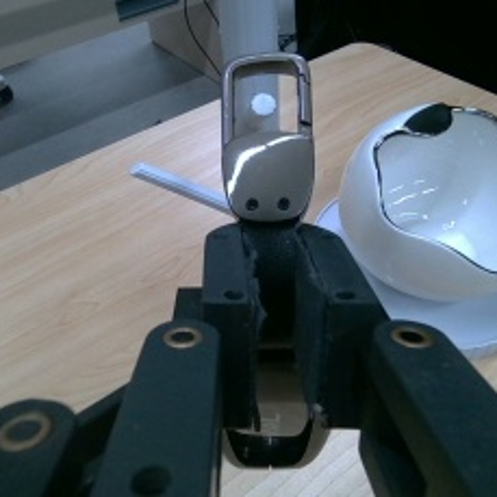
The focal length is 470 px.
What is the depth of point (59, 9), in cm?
130.5
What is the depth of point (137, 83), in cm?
182.9
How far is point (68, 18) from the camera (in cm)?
132.9
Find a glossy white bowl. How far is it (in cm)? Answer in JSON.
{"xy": [450, 187], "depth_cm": 35.1}
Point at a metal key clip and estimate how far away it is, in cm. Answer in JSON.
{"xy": [257, 185], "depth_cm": 11.2}
